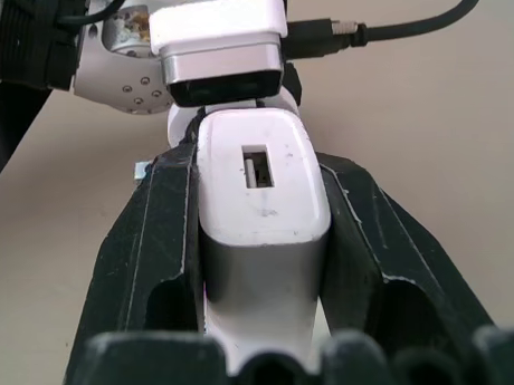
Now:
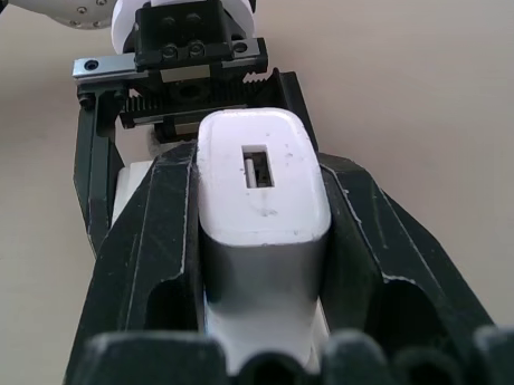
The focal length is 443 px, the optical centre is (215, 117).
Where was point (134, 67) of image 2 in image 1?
hidden
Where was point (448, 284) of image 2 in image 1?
on the gripper
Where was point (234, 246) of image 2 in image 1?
on the gripper
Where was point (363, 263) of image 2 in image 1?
on the gripper
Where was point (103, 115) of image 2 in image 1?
hidden
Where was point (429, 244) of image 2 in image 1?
on the gripper
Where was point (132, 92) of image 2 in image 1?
hidden
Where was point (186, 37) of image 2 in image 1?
hidden
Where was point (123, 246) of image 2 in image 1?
on the gripper
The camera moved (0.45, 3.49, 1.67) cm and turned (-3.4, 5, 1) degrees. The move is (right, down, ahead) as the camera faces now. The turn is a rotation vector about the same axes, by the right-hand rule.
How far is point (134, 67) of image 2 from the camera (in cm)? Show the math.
Match in image 1: hidden, so can't triangulate
Depth: about 16.9 cm
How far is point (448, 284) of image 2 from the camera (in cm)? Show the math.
Match in image 1: it moves with the camera, so can't triangulate
Depth: about 6.0 cm
